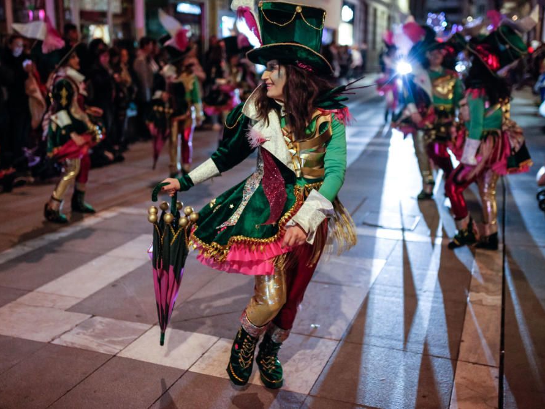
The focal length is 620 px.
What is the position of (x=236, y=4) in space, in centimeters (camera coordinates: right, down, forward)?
(-21, -114, 351)

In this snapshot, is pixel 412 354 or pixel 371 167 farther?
pixel 371 167

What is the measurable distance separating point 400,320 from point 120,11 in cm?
1266

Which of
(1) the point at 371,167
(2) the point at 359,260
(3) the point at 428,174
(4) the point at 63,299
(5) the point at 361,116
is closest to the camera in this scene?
(4) the point at 63,299

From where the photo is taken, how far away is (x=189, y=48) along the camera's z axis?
28.2 ft

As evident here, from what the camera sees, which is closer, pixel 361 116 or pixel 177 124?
pixel 177 124

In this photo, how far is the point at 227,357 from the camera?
3.82 m

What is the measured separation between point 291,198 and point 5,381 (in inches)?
76.4

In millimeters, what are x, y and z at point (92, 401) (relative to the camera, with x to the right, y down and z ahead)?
(-963, 1058, 3297)

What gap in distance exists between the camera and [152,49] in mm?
13097

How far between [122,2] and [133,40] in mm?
1342

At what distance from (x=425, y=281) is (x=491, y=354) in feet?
4.24

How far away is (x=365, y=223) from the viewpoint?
692 centimetres

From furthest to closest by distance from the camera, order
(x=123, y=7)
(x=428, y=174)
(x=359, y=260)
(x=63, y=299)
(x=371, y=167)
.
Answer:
(x=123, y=7)
(x=371, y=167)
(x=428, y=174)
(x=359, y=260)
(x=63, y=299)

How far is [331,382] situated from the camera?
3556mm

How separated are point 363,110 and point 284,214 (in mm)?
16671

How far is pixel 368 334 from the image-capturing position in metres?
4.18

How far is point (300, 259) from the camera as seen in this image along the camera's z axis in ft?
10.8

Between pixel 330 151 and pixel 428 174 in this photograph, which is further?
pixel 428 174

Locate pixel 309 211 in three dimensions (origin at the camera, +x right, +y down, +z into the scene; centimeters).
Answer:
(18, 3, 299)

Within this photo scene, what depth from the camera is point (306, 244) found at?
327 cm

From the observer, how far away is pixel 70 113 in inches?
262

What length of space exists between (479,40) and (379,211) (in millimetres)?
2385
